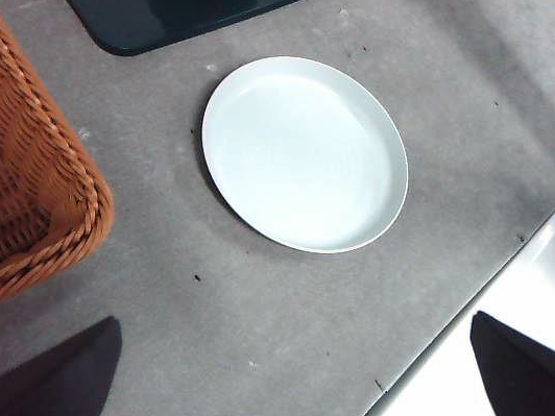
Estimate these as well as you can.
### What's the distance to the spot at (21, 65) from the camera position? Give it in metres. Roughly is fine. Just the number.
0.30

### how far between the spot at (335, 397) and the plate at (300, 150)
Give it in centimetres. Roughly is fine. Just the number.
20

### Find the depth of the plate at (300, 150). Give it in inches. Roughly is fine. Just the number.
16

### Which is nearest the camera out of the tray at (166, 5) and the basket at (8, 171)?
basket

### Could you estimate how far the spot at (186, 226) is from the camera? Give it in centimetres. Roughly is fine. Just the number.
36

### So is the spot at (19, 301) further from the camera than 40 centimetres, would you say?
No

